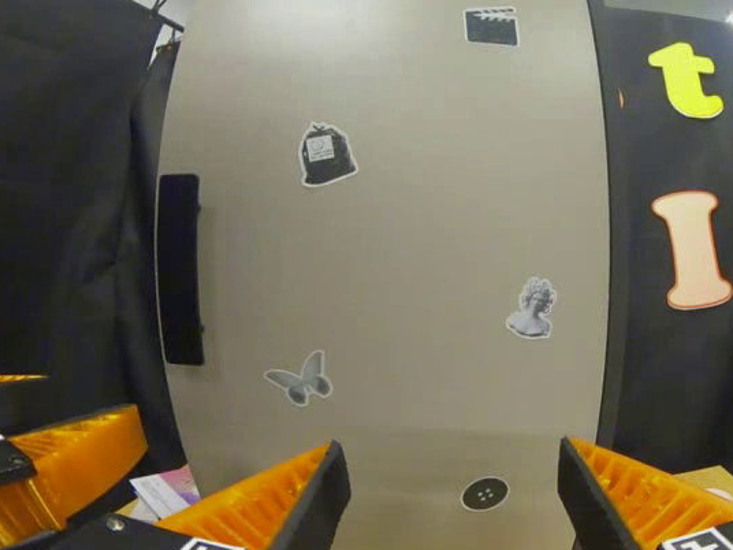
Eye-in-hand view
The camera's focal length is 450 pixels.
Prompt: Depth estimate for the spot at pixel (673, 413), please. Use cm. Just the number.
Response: 74.1

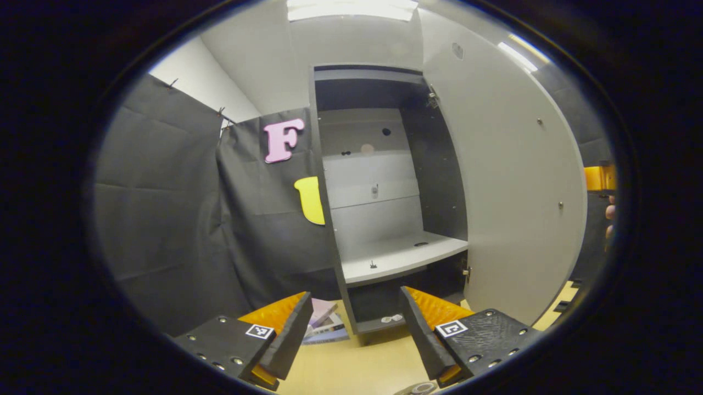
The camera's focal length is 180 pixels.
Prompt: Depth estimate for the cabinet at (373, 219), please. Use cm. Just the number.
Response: 66.2

